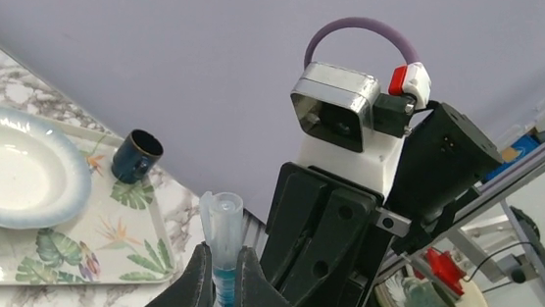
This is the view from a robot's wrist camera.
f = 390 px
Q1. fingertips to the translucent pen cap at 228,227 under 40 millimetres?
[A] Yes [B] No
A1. A

